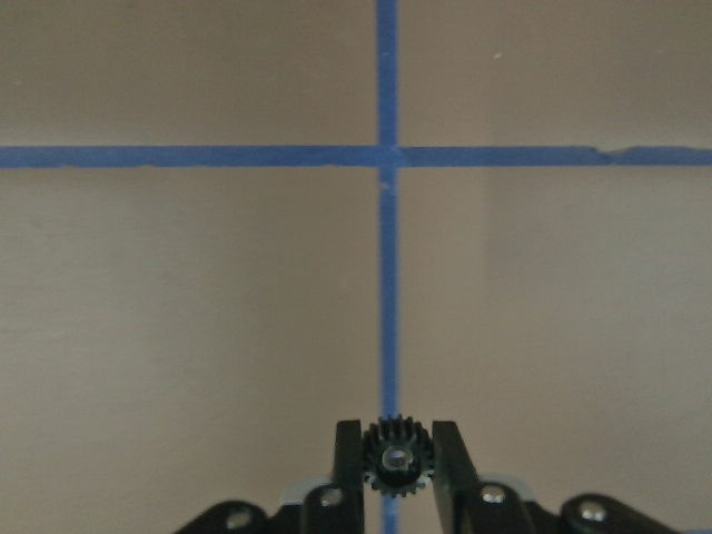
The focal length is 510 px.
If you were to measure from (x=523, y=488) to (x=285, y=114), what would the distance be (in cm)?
24.2

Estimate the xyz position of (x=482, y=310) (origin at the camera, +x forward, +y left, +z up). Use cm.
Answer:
(27.9, -6.5, -2.6)

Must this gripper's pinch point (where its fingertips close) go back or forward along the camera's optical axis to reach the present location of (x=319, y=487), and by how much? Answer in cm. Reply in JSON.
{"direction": "back", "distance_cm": 4.4}

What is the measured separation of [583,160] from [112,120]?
0.758 feet

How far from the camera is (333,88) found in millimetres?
244

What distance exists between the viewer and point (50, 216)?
24.8cm

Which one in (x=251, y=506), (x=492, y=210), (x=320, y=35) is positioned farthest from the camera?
(x=492, y=210)

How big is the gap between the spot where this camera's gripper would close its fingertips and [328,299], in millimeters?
121

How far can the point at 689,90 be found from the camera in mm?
258

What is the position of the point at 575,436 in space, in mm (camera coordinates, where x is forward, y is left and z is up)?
(303, -126, -102)

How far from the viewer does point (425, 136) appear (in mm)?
253

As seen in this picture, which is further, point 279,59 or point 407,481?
point 279,59

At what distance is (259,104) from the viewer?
24.3 cm

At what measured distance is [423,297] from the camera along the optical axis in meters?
0.274

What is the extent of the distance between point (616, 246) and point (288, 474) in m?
0.221

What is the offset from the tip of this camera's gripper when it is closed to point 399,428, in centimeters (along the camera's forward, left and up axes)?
(-0.8, 0.0, 1.1)

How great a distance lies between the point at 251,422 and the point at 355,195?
13.7 centimetres

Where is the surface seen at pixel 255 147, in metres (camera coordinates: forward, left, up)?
(0.248, 0.052, 0.056)

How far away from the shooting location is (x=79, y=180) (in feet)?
0.804

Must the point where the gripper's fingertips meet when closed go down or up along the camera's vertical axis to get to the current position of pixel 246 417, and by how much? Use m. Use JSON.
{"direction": "down", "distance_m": 0.025}

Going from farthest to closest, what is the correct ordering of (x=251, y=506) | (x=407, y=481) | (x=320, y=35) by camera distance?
(x=320, y=35) > (x=407, y=481) > (x=251, y=506)

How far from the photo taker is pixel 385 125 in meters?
0.250

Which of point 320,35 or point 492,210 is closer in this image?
point 320,35

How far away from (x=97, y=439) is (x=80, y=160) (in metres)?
0.149

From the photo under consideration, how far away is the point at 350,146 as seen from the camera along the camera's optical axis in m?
0.252

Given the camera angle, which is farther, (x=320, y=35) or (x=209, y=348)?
(x=209, y=348)

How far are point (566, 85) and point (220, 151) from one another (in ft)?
0.565
